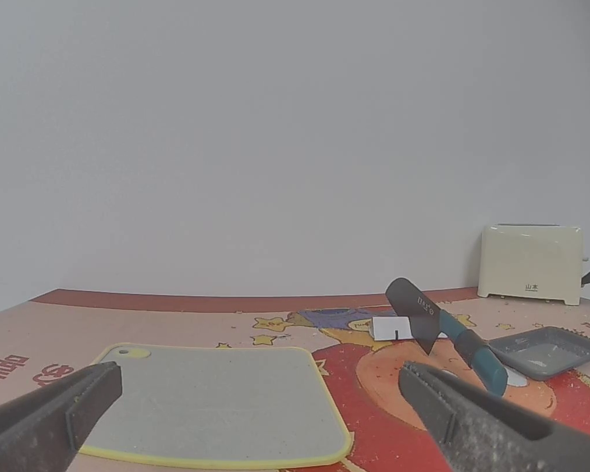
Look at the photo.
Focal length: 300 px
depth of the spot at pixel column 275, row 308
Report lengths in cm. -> It's 56cm away.
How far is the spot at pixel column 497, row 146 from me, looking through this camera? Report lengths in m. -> It's 0.71m away.
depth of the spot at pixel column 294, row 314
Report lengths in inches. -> Depth: 21in.
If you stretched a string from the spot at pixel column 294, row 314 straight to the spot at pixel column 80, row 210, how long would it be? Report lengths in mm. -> The distance is about 504mm.
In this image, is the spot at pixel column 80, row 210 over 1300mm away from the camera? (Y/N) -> N.
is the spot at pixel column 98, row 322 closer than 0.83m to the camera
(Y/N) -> Y.
